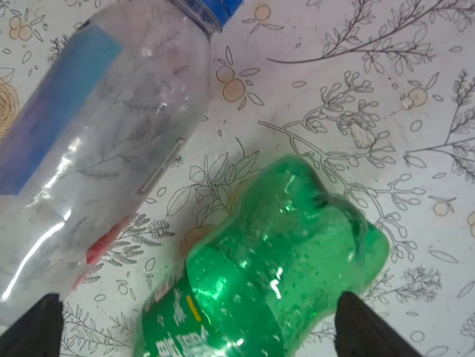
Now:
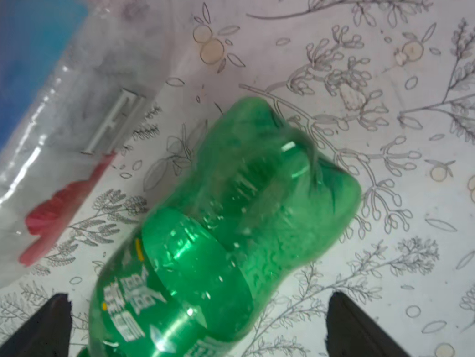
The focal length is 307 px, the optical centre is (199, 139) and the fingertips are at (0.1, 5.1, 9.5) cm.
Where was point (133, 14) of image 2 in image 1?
[180, 70]
